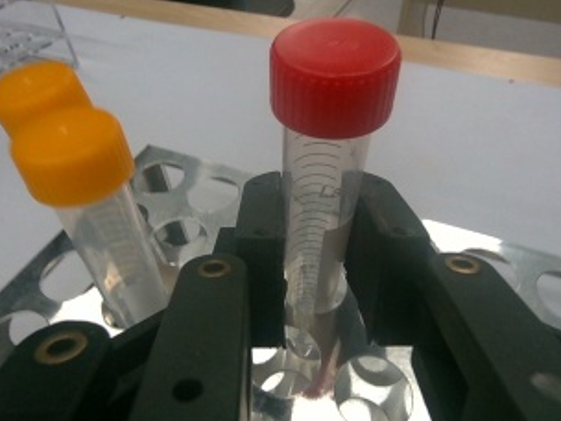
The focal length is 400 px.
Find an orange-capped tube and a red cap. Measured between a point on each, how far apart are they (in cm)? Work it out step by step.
Orange-capped tube: at (37, 89), depth ≈ 9.2 cm
Red cap: at (333, 54), depth ≈ 6.2 cm
Offset in the image plane ≈ 6.5 cm
Depth offset = 9.2 - 6.2 = 3.0 cm
Distance = √(offset in the image plane² + depth offset²) = √(6.5² + 3.0²) = 7.2 cm
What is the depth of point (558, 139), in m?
0.278
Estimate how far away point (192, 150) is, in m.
0.278
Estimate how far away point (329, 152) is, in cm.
7.1
